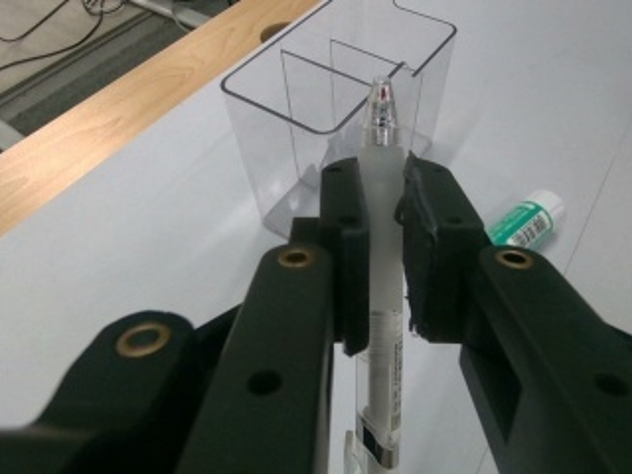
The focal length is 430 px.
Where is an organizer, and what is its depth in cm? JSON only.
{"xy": [297, 89], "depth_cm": 21.6}
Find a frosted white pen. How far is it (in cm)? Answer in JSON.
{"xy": [374, 447], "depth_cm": 11.4}
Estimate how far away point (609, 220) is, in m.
0.268
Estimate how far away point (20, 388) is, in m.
0.212
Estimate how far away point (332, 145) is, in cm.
17.2
